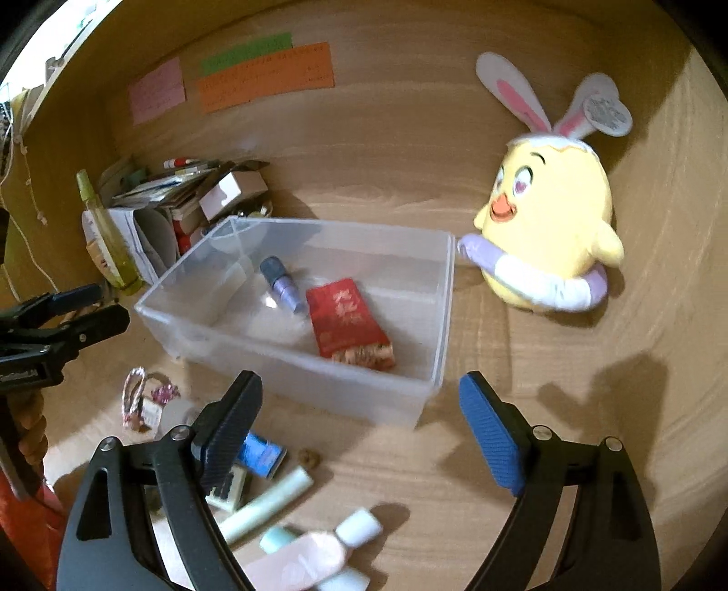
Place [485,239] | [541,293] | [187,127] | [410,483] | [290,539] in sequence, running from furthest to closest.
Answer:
[187,127], [485,239], [541,293], [410,483], [290,539]

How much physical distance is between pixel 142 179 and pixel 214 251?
0.300 m

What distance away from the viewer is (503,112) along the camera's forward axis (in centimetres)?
23.6

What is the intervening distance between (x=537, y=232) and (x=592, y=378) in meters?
0.149

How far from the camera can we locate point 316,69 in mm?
249

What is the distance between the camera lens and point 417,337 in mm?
252

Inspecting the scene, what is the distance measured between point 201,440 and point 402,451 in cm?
15.3

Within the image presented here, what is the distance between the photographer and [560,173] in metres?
0.166

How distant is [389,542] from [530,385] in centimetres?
16.7

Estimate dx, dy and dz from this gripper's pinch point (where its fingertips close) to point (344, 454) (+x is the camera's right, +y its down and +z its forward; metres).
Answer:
(-0.011, 0.071, 0.050)

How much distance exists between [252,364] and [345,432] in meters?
0.084

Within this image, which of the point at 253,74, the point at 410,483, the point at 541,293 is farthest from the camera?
the point at 253,74

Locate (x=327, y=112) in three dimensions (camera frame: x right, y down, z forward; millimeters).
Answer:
(-37, -235, 289)

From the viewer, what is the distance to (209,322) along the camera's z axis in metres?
0.283

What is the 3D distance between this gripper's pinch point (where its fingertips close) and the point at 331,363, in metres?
0.027

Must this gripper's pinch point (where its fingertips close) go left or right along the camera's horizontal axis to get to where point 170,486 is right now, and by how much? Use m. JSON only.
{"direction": "left", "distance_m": 0.045}

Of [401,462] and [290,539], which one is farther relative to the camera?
[401,462]

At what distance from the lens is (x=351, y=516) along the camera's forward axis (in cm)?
13.3

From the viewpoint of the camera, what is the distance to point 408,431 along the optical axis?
0.188 metres

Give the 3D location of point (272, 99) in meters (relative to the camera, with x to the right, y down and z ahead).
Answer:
(-0.111, -0.265, 0.283)

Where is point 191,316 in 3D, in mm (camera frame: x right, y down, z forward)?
(-175, 14, 259)

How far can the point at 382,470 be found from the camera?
168mm

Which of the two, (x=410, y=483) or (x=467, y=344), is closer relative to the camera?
(x=410, y=483)

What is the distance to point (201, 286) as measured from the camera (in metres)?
0.272

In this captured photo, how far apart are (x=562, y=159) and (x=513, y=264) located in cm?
10.5

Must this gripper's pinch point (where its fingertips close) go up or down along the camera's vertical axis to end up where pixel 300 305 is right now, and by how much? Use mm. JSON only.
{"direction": "up", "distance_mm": 34}

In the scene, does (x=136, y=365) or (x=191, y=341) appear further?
(x=136, y=365)
